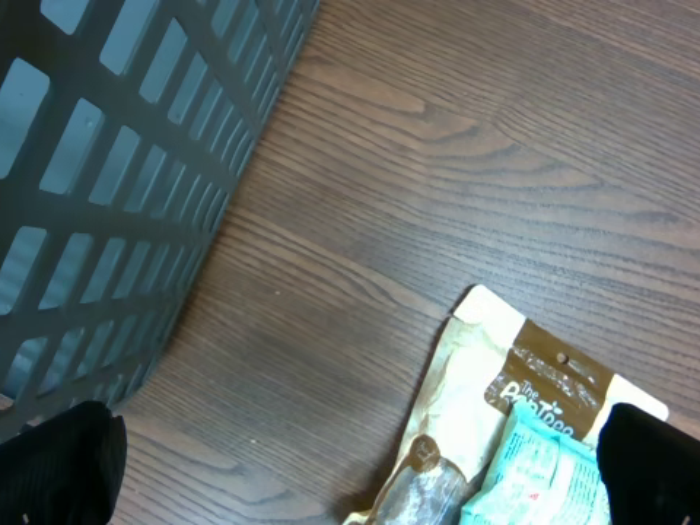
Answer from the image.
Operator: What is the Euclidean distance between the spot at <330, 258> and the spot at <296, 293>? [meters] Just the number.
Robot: 0.03
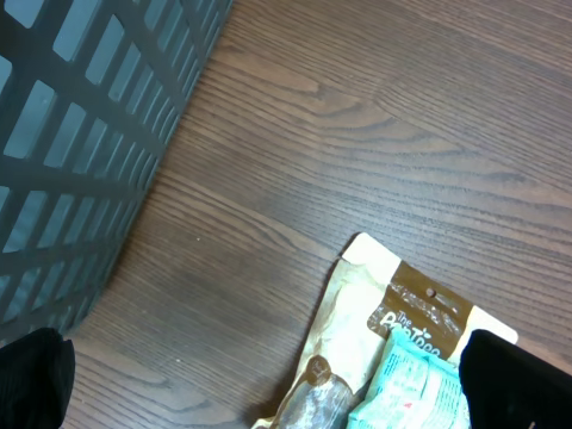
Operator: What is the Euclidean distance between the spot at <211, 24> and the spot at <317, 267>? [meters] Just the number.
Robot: 0.21
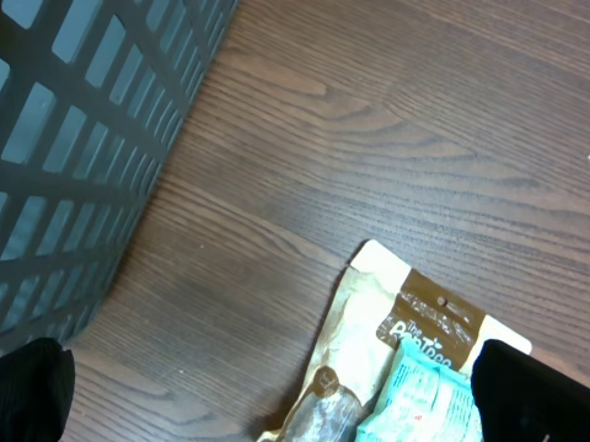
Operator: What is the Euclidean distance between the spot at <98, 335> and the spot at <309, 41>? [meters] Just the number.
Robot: 0.31
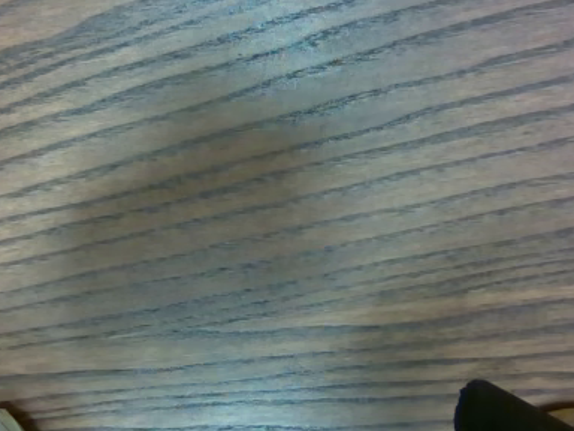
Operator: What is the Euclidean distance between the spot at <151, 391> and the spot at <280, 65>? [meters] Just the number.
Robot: 0.11
